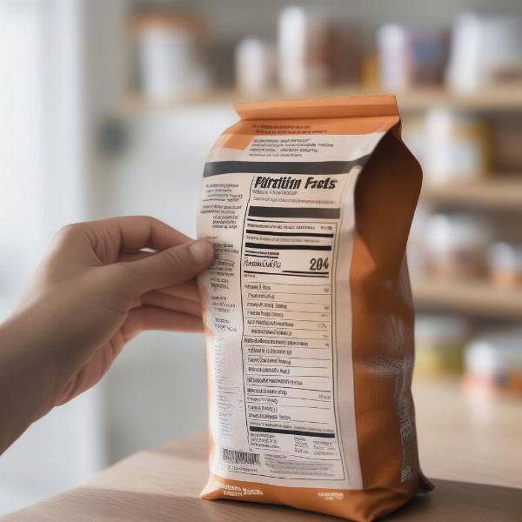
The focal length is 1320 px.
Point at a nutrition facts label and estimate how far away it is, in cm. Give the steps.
Pixel: (274, 326)
Edges: (269, 175), (279, 483)
Apparent span = √((279 - 269)² + (483 - 175)²) = 308 px
Real span ≈ 19.5 cm
Depth = focal length × real span / apparent span = 1320 × 19.5 / 308 = 83.6 cm
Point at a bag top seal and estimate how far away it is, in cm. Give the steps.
Pixel: (318, 107)
Edges: (237, 110), (395, 105)
Apparent span = √((395 - 237)² + (110 - 105)²) = 158 px
Real span ≈ 10.3 cm
Depth = focal length × real span / apparent span = 1320 × 10.3 / 158 = 86.1 cm
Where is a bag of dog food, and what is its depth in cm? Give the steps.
Pixel: (312, 308)
Edges: (309, 99), (316, 510)
Apparent span = √((316 - 309)² + (510 - 99)²) = 411 px
Real span ≈ 26.0 cm
Depth = focal length × real span / apparent span = 1320 × 26.0 / 411 = 83.5 cm
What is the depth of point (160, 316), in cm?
100.3
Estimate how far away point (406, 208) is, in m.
0.834
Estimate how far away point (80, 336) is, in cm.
82.8
